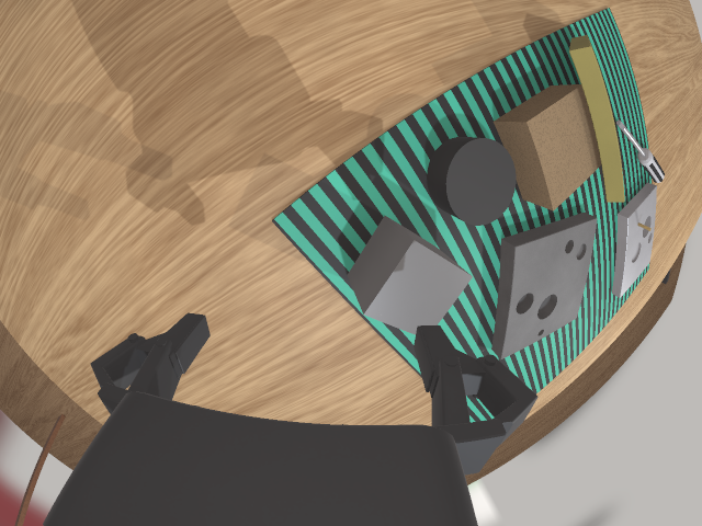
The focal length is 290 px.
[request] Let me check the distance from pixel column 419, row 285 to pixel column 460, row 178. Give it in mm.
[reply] roughly 64 mm
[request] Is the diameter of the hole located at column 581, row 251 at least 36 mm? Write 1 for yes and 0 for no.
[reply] 0
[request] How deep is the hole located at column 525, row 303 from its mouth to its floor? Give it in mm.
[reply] roughly 10 mm
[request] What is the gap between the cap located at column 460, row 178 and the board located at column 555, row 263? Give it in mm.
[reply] roughly 37 mm
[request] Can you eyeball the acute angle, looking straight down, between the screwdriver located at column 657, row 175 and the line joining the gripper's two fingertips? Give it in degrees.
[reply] roughly 11°
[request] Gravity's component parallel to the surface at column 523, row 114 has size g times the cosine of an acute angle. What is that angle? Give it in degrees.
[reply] roughly 0°
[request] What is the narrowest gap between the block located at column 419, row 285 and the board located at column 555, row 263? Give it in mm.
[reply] roughly 58 mm
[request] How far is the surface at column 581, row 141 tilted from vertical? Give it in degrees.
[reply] roughly 90°
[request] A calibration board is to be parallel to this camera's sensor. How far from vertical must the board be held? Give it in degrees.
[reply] roughly 63°
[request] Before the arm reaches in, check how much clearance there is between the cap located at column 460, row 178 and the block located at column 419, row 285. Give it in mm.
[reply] roughly 23 mm
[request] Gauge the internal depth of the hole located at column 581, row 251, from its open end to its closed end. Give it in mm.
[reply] roughly 4 mm
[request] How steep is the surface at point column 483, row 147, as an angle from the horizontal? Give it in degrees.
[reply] roughly 0°
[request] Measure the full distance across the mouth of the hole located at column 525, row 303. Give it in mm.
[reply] roughly 21 mm
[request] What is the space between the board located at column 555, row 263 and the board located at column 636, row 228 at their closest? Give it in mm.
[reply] roughly 82 mm
